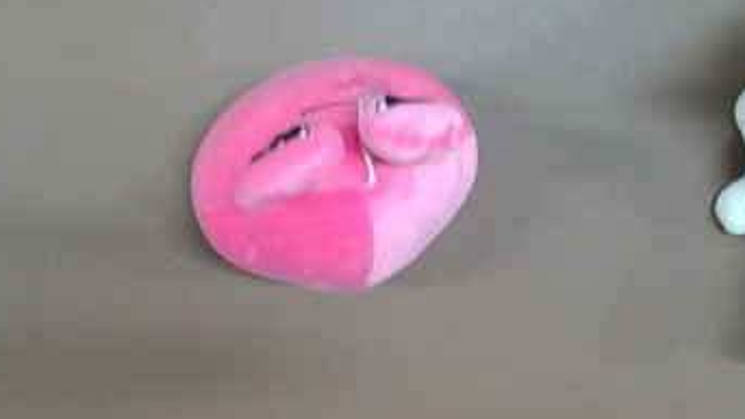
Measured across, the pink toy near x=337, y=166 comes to 0.18 m.
